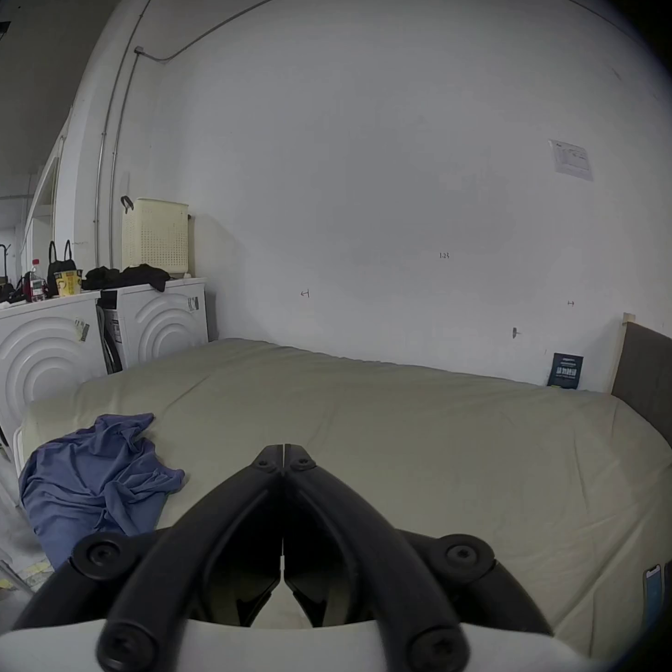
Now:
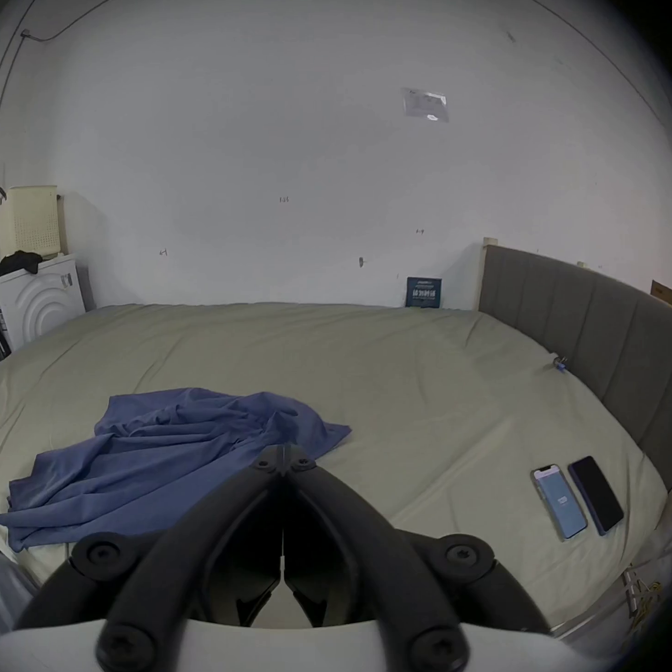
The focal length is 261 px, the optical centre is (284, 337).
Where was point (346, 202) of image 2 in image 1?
[505, 266]
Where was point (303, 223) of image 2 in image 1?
[461, 284]
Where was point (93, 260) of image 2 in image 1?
[222, 287]
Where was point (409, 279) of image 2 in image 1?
[555, 355]
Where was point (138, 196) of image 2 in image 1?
[281, 230]
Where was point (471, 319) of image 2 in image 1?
[610, 408]
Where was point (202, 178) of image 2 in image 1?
[355, 221]
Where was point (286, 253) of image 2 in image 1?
[441, 315]
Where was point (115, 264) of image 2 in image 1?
[247, 296]
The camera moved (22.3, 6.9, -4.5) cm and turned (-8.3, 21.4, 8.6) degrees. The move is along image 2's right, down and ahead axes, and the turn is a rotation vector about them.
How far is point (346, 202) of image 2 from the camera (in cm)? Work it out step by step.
Match in image 1: (505, 266)
Lens distortion: too large to triangulate
Depth ≈ 102.1 cm
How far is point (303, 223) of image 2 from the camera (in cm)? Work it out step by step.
Match in image 1: (461, 284)
Lens distortion: too large to triangulate
Depth ≈ 108.5 cm
